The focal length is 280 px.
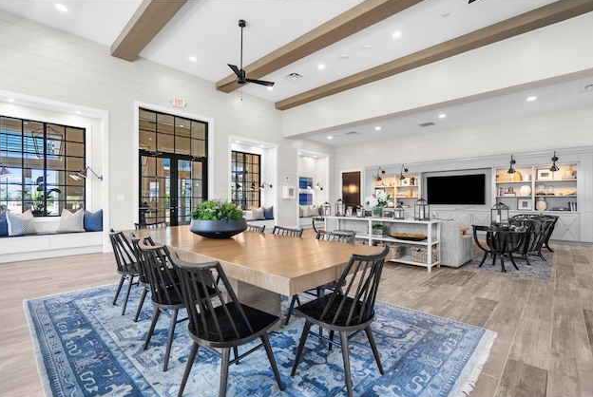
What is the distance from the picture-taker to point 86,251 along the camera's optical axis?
222 inches

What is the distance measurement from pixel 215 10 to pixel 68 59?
292cm

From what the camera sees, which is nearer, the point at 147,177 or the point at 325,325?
the point at 325,325

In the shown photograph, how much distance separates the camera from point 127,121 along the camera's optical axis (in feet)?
18.8

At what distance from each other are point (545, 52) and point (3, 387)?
7032 millimetres

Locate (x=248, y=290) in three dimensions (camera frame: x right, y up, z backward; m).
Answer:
(-0.39, -0.74, -2.29)

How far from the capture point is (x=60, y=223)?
561cm

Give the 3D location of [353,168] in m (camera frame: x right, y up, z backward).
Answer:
(2.22, 1.18, -11.17)

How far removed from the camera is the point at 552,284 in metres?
3.84

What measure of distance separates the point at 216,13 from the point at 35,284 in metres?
4.61

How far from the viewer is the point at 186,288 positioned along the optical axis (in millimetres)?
1522

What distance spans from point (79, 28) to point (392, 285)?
663 cm

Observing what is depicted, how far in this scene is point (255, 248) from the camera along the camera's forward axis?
226 cm

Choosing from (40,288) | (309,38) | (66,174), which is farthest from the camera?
(66,174)

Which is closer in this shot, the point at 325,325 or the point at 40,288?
the point at 325,325

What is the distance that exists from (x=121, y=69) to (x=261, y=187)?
15.3 feet

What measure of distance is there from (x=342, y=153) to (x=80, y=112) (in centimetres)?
853

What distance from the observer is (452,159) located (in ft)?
29.2

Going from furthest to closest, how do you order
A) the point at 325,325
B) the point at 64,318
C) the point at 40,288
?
the point at 40,288 > the point at 64,318 > the point at 325,325

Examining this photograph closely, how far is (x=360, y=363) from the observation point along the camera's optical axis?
1.97 metres

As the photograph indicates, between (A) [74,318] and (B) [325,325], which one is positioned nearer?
(B) [325,325]

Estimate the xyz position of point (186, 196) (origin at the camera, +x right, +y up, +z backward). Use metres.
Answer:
(-2.69, 0.06, -6.93)

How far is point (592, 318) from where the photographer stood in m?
2.74
